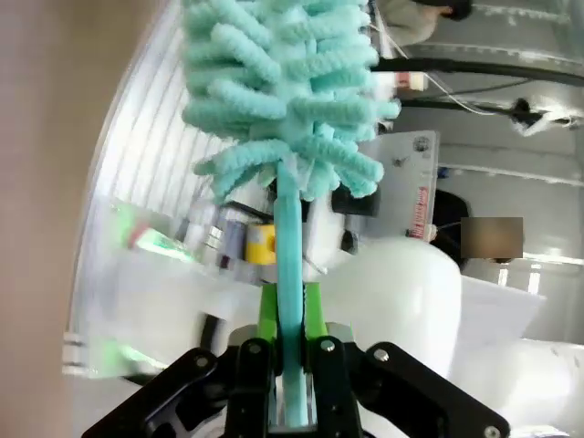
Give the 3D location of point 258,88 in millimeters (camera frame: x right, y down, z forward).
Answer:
(-12, -50, 114)

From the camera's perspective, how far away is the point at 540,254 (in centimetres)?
189.5

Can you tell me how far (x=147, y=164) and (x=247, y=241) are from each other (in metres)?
0.267

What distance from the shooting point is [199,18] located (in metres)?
0.105

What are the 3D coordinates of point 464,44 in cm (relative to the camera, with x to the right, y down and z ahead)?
(156.2, -163.6, 242.8)

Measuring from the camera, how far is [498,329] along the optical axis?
0.490 metres

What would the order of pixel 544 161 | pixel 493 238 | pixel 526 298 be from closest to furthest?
pixel 526 298 → pixel 493 238 → pixel 544 161

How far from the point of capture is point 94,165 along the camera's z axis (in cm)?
21.8

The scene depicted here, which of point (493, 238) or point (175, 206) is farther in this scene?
point (493, 238)

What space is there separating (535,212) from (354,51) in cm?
255.2

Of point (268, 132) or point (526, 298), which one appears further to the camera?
point (526, 298)

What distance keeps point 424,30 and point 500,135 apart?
44.44 inches

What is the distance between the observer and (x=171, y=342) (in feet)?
1.123

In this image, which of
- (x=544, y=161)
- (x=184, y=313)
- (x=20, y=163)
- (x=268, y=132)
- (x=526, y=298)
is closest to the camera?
(x=268, y=132)

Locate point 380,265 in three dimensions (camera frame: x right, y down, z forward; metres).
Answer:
(0.069, 0.032, 0.254)

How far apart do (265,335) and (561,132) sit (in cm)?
293.3

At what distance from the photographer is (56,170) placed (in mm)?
189

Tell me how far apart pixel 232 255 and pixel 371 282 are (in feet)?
1.314

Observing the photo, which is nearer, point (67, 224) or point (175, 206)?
point (67, 224)

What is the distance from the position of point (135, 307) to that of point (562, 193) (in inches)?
106.09

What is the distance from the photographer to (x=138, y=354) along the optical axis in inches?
16.15

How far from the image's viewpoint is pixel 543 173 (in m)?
1.984

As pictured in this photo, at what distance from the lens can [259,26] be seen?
10.7 centimetres
